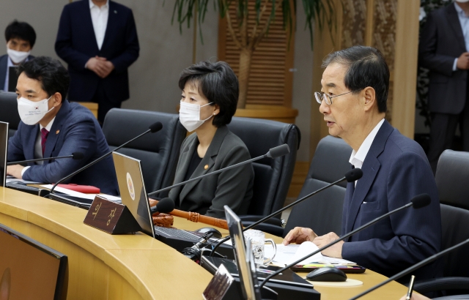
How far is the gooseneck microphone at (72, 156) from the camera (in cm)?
532.0
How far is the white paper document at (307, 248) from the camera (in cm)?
332.4
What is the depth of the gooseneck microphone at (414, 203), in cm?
264.5
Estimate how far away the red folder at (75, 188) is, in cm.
507.0
